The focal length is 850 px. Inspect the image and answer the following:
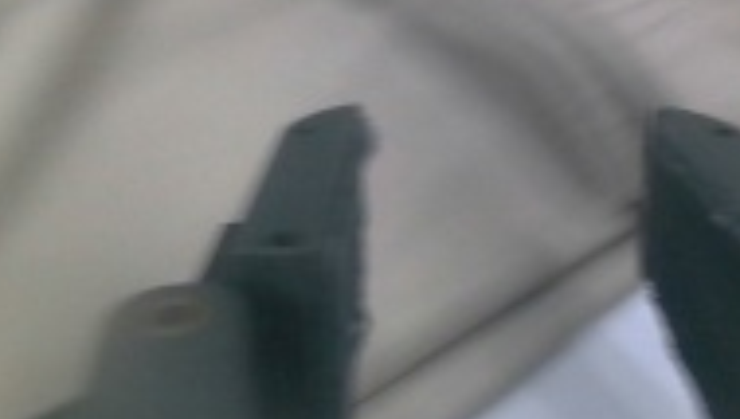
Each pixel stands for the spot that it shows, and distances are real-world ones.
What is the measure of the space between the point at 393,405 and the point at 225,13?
8.0 centimetres

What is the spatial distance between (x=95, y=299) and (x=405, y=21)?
7.0cm

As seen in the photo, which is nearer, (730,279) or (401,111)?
(730,279)

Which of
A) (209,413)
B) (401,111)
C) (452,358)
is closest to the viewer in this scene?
(209,413)

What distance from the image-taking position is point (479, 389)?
127 mm

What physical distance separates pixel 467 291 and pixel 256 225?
5.2 cm

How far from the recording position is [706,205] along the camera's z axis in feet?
0.25

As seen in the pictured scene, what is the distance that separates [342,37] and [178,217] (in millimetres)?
45

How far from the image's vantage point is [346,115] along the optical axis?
9.8 centimetres

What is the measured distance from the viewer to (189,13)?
16.3 cm

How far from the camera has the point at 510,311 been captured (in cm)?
12.2

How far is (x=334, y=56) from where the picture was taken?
0.15m

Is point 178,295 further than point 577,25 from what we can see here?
No

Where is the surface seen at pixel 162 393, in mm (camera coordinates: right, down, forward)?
(-15, 13, 63)

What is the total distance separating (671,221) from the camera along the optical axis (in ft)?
0.27

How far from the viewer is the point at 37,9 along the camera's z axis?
16.5 centimetres

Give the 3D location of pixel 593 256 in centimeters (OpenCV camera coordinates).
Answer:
(3.3, 0.7, 12.4)

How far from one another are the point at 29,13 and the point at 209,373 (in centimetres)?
12.5

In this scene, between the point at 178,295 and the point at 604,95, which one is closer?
the point at 178,295

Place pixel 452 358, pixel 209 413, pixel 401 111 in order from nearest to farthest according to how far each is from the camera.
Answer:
pixel 209 413 → pixel 452 358 → pixel 401 111

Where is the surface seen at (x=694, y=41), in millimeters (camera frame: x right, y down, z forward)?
(55, -28, 139)

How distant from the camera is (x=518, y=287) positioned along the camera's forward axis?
12.1 centimetres
